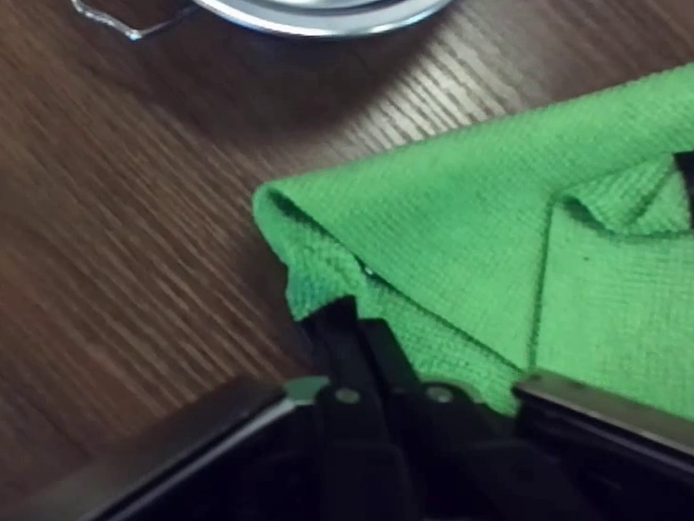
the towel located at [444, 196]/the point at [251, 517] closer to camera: the point at [251, 517]
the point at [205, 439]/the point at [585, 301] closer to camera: the point at [205, 439]
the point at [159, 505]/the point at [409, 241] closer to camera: the point at [159, 505]
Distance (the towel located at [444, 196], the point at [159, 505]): 0.112 meters
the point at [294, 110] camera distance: 0.196 meters
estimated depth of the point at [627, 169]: 0.191 meters
